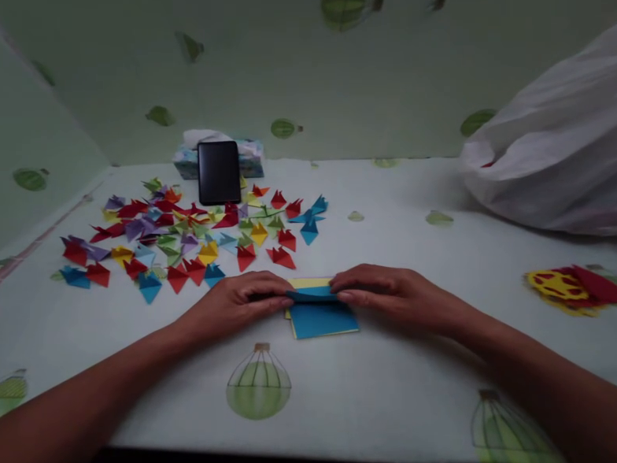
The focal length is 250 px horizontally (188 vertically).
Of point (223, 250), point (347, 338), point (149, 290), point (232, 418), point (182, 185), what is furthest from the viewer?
point (182, 185)

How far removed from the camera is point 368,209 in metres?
0.456

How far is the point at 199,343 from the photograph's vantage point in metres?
0.211

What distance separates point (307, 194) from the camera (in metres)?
0.498

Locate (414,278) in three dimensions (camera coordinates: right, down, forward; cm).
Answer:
(9.8, 5.9, 23.2)

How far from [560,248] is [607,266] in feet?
0.186

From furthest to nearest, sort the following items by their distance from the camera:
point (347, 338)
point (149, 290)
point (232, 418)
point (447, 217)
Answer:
point (447, 217) > point (149, 290) > point (347, 338) > point (232, 418)

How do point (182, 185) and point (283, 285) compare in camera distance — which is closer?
point (283, 285)

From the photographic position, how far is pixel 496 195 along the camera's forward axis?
42.4 cm

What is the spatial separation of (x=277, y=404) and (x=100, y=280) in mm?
312

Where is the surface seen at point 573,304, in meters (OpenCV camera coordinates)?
(0.310, 0.115, 0.305)

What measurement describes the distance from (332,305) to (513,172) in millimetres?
336

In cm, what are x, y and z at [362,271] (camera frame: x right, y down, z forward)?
(5.8, 5.9, 27.1)

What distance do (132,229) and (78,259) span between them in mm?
94

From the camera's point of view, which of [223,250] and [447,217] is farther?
[447,217]

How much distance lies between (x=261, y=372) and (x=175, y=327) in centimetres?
10.6

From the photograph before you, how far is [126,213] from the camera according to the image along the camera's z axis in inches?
16.46

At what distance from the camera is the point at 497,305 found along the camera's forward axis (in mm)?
306

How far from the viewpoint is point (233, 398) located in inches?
8.02

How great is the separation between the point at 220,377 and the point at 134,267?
23.4 centimetres

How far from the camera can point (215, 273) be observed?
31.9 centimetres

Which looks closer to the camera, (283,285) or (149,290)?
(283,285)

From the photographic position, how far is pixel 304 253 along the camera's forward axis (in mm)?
360
